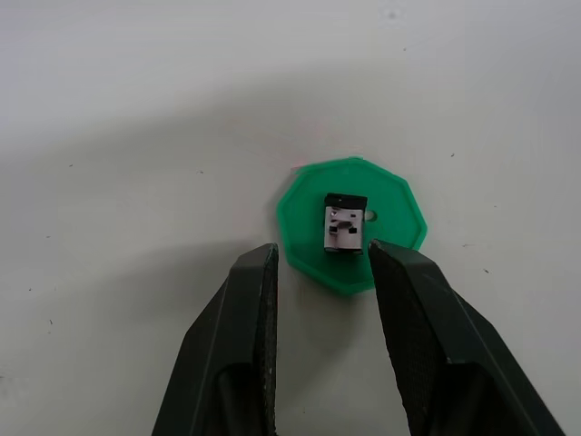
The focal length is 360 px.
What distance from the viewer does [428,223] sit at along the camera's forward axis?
126 mm

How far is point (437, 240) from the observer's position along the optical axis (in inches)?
4.82

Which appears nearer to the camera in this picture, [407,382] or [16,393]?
[407,382]

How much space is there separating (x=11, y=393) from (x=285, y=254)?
9.0 centimetres

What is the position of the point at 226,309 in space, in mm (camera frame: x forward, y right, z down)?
(67, -12, 17)

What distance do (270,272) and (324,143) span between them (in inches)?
3.07

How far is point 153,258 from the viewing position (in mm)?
121

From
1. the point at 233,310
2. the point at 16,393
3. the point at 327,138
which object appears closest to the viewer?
the point at 233,310

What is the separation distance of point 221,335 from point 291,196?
7.2 cm

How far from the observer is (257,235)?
0.408 feet

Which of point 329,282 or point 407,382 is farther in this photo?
point 329,282

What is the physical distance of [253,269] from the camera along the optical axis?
3.02 inches

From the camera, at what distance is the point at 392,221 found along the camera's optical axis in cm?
12.3

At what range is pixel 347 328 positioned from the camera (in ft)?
0.35

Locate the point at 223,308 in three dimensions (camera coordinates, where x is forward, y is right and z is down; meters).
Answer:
(0.068, -0.013, 0.017)

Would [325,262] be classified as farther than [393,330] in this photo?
Yes

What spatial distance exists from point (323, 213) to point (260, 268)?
0.05m

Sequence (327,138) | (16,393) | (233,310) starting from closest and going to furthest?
(233,310), (16,393), (327,138)

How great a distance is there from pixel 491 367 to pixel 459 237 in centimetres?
7.1

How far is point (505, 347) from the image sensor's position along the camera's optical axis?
0.06m

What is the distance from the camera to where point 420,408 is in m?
0.07

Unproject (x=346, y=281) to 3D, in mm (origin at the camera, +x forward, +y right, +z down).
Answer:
(113, 17, 20)
